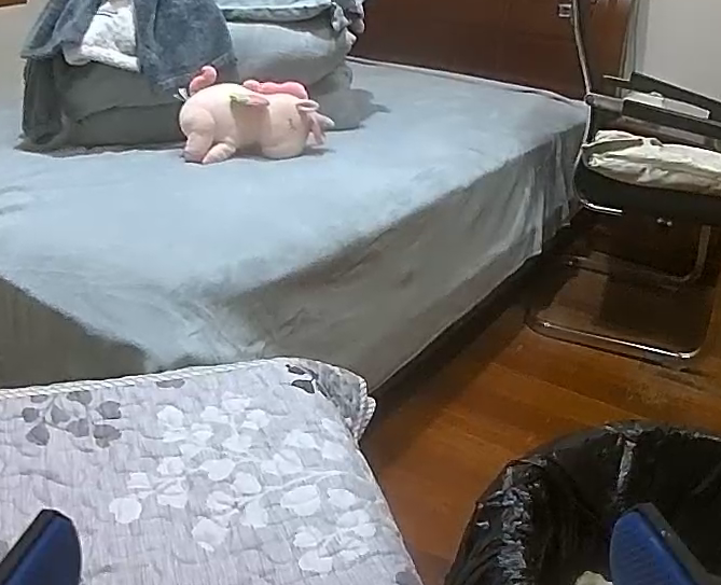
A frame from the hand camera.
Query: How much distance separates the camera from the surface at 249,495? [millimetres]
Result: 434 millimetres
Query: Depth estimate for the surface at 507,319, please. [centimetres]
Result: 171.0 centimetres
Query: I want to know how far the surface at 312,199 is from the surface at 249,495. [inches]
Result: 28.1 inches
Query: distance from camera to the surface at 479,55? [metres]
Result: 2.389 metres
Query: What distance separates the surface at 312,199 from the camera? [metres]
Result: 1.086 metres
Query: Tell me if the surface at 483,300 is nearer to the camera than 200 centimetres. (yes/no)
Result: yes
